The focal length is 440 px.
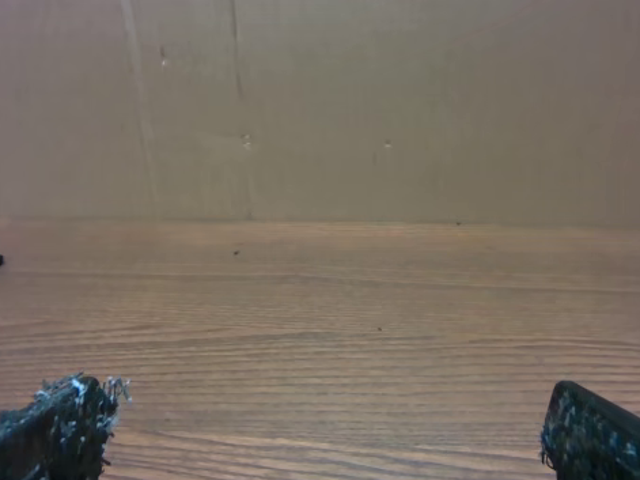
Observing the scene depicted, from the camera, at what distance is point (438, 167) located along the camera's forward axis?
589 millimetres

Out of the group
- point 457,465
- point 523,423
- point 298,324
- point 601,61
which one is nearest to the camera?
point 457,465

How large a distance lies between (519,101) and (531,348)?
324 millimetres

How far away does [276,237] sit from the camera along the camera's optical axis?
1.947 feet

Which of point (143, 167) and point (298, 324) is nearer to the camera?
point (298, 324)

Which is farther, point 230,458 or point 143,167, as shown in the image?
point 143,167

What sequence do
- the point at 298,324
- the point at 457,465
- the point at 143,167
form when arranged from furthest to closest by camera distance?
the point at 143,167, the point at 298,324, the point at 457,465

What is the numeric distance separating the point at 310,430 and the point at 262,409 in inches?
1.60

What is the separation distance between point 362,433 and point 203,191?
0.44 meters

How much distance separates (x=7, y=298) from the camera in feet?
1.58

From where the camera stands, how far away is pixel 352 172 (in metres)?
0.61

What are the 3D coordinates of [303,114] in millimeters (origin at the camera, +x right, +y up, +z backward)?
(-21, 165, -582)

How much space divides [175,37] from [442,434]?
54.1 centimetres

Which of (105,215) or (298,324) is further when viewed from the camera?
(105,215)

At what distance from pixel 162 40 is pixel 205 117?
0.11 metres

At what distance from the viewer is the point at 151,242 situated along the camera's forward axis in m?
0.59

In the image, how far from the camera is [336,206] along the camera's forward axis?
2.060ft

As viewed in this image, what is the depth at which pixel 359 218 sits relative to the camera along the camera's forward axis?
0.63 meters

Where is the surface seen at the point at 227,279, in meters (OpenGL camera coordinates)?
(-0.103, -0.044, -0.498)

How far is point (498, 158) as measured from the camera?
0.57 metres

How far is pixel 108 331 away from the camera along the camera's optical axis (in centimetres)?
42.1

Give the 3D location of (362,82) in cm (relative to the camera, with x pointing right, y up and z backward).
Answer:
(5.4, 20.0, -55.7)

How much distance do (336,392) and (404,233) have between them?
301mm
